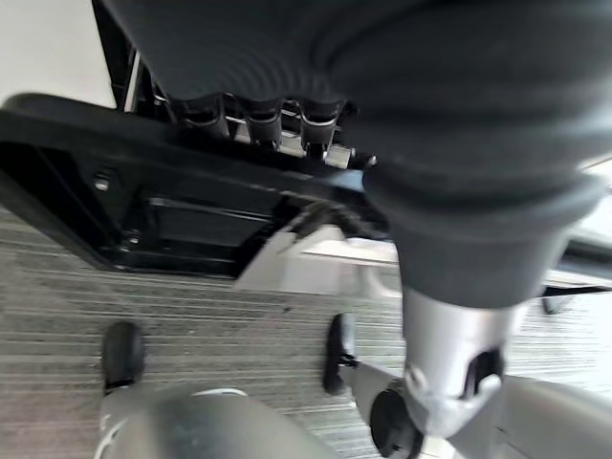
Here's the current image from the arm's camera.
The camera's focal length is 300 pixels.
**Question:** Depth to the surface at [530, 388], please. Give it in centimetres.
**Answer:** The surface at [530, 388] sits about 26.2 cm away.

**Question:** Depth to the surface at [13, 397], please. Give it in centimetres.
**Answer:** The surface at [13, 397] sits about 52.6 cm away.

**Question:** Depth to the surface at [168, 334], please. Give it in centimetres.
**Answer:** The surface at [168, 334] sits about 64.1 cm away.

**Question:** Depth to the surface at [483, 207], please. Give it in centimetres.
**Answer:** The surface at [483, 207] sits about 6.9 cm away.

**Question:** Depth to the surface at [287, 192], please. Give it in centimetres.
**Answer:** The surface at [287, 192] sits about 14.5 cm away.

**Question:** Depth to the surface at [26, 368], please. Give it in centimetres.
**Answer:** The surface at [26, 368] sits about 54.0 cm away.

